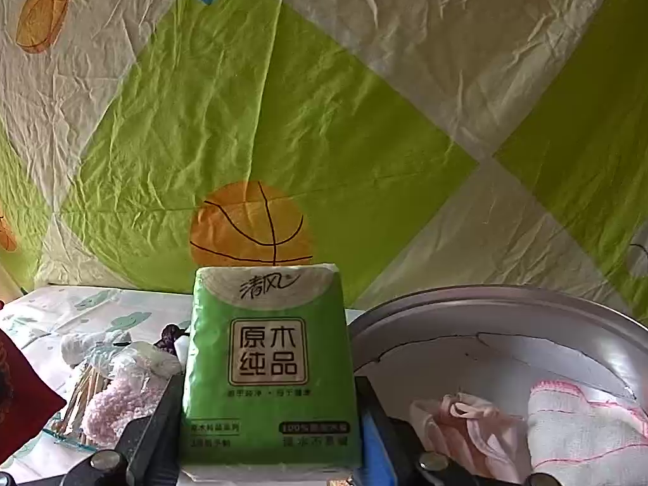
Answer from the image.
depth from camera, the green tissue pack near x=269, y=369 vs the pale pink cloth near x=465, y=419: closer
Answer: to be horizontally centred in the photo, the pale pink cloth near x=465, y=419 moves left.
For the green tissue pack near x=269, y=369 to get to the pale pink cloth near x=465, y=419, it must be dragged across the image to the right.
